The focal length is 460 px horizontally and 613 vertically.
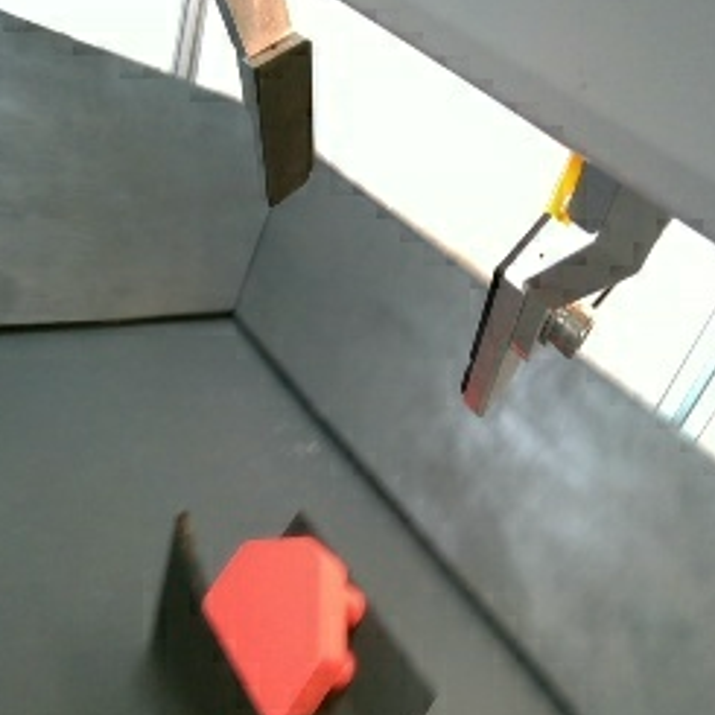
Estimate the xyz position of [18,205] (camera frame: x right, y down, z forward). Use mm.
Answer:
(-287, -97, 376)

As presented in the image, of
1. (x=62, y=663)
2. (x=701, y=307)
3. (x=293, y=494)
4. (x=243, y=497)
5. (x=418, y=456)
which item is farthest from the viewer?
(x=701, y=307)

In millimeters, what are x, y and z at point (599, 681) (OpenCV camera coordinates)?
(178, 178, 335)

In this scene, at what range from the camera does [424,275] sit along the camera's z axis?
0.512 metres

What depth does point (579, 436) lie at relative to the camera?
0.409 meters

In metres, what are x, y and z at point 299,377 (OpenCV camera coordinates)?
(-0.062, 0.016, 0.485)

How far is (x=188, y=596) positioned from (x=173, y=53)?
0.921 metres

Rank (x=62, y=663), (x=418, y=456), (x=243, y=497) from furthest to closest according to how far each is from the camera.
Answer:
(x=418, y=456) → (x=243, y=497) → (x=62, y=663)

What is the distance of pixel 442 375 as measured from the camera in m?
0.456

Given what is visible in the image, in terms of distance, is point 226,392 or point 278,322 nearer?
point 226,392

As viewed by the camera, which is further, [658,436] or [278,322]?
[278,322]

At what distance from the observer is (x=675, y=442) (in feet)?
1.293

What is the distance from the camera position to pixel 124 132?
452mm

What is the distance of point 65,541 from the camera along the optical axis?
26.6 cm

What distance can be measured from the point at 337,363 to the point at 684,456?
12.48 inches

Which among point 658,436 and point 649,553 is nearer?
point 649,553

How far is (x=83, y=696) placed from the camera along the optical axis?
21.7cm

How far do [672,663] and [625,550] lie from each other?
6.3 centimetres

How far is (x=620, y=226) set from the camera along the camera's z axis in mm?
85

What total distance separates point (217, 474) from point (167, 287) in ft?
0.632

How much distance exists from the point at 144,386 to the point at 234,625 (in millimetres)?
251

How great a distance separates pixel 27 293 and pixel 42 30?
0.182 m

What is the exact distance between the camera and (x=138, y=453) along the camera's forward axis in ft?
1.110
